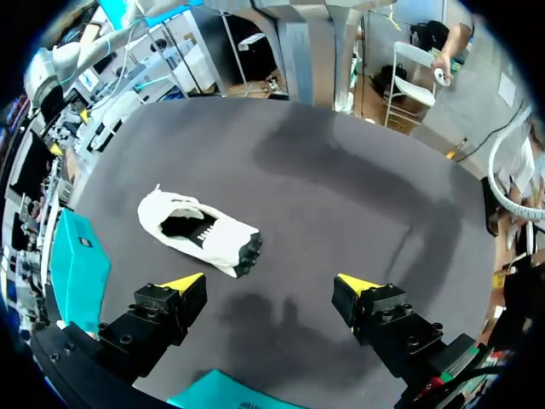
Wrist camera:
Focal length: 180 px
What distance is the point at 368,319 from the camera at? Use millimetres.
61 millimetres.

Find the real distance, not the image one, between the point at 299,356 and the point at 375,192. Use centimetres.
32.5 centimetres.

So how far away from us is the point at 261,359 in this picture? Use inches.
9.0 inches.

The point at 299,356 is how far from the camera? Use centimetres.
22.0 centimetres.

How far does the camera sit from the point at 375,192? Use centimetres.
30.4 centimetres.

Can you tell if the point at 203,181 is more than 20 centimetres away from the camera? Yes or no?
Yes.

